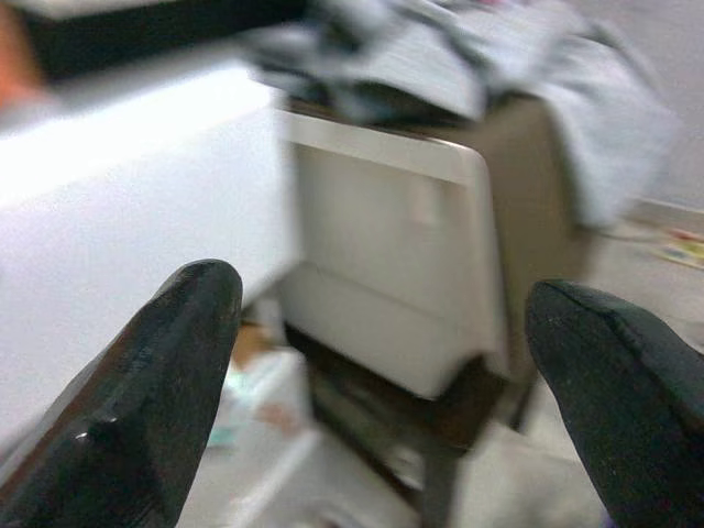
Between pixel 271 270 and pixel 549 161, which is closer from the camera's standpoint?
pixel 549 161

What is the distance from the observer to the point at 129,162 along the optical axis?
25.0cm

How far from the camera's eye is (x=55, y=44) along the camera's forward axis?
0.710 ft

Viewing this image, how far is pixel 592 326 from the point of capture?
7.7 centimetres

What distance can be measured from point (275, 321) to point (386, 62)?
28.7cm

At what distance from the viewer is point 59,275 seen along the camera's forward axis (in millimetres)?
235

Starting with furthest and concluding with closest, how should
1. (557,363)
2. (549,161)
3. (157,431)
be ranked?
1. (549,161)
2. (557,363)
3. (157,431)

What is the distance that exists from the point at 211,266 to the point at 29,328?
198 mm

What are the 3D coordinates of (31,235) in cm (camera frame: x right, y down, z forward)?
(-15.7, -1.4, 21.7)

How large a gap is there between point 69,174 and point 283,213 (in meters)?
0.18

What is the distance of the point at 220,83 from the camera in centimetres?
30.5

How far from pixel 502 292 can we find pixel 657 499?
0.919 ft

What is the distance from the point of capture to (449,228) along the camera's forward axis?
0.939 ft

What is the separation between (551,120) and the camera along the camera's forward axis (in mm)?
342

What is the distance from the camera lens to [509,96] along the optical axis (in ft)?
1.10

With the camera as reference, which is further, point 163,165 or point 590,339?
point 163,165

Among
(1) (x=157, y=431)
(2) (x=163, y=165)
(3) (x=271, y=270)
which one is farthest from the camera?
(3) (x=271, y=270)

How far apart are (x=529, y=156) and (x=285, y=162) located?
180mm

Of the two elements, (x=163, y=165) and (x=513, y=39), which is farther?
(x=513, y=39)

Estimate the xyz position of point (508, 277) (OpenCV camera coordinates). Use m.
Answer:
(0.117, 0.010, 0.340)

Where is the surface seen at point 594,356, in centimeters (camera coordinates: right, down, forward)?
(4.1, 1.6, 7.6)

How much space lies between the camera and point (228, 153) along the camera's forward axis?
31.1cm

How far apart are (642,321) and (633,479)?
0.02 meters
